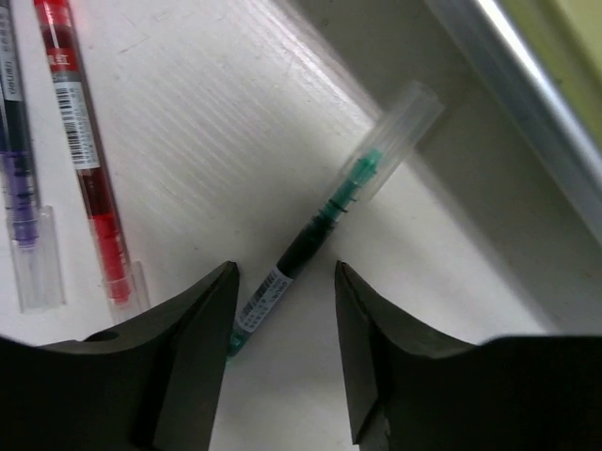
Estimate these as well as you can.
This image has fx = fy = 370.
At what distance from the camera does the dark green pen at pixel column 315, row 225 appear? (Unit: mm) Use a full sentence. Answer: The depth of the dark green pen at pixel column 315, row 225 is 139 millimetres.
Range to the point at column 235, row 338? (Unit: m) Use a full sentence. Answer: The distance from the camera to the point at column 235, row 338 is 0.152 metres.
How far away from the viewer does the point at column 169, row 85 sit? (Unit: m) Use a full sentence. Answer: Along the camera's viewing axis, the point at column 169, row 85 is 0.131 metres out.
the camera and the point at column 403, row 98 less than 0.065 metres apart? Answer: Nope
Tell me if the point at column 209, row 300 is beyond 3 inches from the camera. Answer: Yep
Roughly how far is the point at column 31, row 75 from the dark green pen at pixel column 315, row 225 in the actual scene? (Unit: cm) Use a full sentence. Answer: The 3D distance between the point at column 31, row 75 and the dark green pen at pixel column 315, row 225 comes to 11.7 centimetres.
